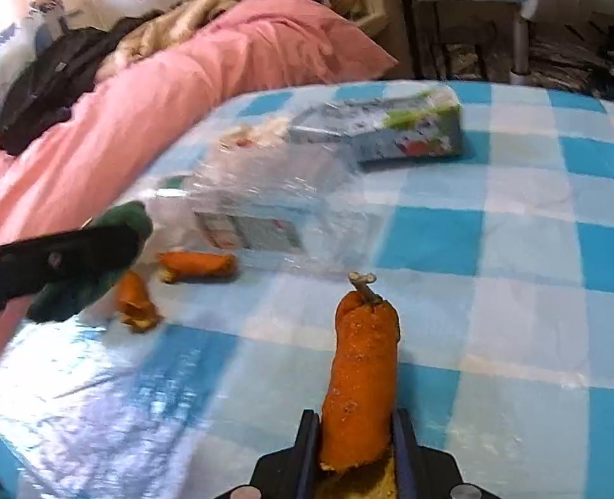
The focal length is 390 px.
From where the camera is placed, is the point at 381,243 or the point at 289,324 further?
the point at 381,243

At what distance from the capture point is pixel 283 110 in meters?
0.418

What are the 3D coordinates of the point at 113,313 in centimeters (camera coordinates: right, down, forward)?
(-13.5, 3.8, 24.6)

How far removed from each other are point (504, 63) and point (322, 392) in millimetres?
1490

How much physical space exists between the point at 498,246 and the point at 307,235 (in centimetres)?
10.3

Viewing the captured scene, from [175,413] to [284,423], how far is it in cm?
6.1

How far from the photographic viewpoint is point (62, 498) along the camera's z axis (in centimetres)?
15.0

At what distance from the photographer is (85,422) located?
0.185 meters

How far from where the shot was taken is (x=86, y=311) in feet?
0.765

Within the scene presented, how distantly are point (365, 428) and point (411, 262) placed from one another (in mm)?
122

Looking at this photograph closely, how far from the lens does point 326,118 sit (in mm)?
277

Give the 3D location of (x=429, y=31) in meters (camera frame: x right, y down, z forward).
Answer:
(0.444, -0.895, 1.332)

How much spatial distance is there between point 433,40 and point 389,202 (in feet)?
4.635

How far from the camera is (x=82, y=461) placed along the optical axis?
0.166 meters

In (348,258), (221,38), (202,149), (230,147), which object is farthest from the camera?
(221,38)

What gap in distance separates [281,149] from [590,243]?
183 mm

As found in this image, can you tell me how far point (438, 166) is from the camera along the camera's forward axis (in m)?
0.266

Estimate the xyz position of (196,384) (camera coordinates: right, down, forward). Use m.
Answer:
(-0.058, 0.066, 0.184)

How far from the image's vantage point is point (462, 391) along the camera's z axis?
141 millimetres

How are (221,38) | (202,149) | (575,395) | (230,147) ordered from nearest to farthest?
(575,395) < (230,147) < (202,149) < (221,38)

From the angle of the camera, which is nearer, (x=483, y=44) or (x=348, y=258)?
(x=348, y=258)

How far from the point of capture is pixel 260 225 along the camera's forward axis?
0.207 m

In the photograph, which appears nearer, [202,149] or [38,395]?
[38,395]
